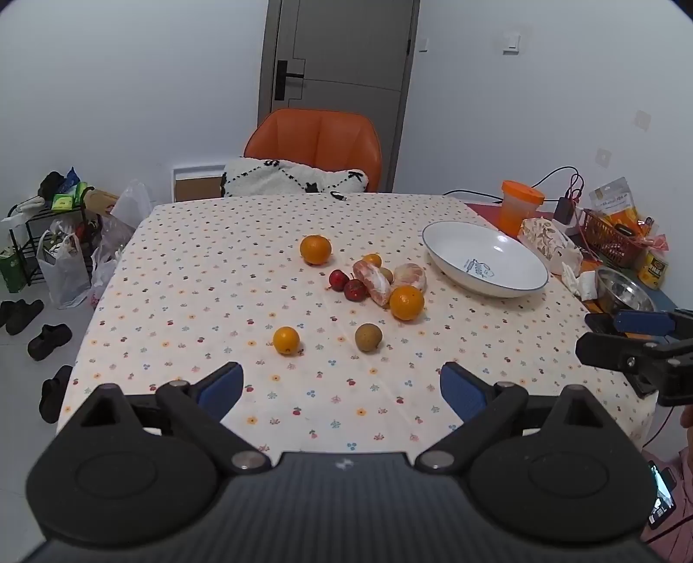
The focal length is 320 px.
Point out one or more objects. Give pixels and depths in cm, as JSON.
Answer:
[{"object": "brown round fruit", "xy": [368, 337], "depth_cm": 30.2}, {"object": "large orange", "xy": [406, 302], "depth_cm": 34.1}, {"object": "table", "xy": [182, 243], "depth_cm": 44.8}]

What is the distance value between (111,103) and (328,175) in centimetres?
137.3

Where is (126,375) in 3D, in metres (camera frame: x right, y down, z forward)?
(-0.202, 0.079, 0.241)

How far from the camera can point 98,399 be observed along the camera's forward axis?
0.234ft

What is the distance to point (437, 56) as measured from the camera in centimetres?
135.8

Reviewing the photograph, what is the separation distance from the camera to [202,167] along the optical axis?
1.598 metres

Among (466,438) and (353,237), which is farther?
(353,237)

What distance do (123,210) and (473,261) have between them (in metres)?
1.619

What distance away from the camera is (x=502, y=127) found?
3.599 ft

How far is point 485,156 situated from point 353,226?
3.363 ft

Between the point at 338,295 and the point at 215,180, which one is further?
the point at 215,180

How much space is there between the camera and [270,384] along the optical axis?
10.43 inches

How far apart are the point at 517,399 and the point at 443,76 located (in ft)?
5.839

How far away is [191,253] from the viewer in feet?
1.385

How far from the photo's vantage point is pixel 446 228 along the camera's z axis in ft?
1.689

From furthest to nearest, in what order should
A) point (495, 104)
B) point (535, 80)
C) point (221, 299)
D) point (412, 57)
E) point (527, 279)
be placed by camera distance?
1. point (412, 57)
2. point (495, 104)
3. point (535, 80)
4. point (527, 279)
5. point (221, 299)

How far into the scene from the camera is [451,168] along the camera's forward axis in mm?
1466

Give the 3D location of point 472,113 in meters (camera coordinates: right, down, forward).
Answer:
(0.592, -0.812, 1.244)
